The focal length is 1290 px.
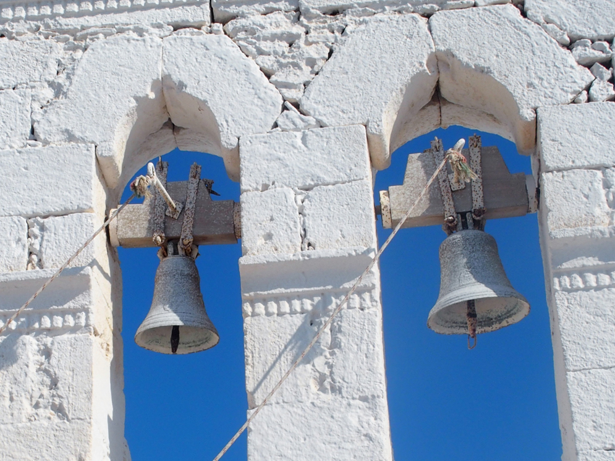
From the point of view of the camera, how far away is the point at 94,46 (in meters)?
6.13

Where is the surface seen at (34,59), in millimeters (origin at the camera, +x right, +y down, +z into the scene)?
(-1316, -828, 6171)

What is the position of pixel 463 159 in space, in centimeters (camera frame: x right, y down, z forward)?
(68, -31, 575)

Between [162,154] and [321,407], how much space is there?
1.82m

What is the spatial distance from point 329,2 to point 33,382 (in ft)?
7.41

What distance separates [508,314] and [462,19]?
1362 millimetres

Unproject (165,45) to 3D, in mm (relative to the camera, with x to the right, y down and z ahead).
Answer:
(-667, -875, 6074)

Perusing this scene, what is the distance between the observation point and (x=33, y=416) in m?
5.32

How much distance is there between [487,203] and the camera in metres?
5.86

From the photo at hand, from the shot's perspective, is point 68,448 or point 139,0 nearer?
point 68,448

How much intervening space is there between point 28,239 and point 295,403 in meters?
1.43

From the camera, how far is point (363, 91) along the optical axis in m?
5.86

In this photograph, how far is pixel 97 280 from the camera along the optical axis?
5656 millimetres

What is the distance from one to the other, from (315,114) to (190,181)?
70cm

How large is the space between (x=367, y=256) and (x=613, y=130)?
1199mm

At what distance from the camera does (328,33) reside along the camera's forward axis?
19.9 feet

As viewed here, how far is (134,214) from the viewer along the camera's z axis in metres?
5.97

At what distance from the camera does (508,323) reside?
5917 mm

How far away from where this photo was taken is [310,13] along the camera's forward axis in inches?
241
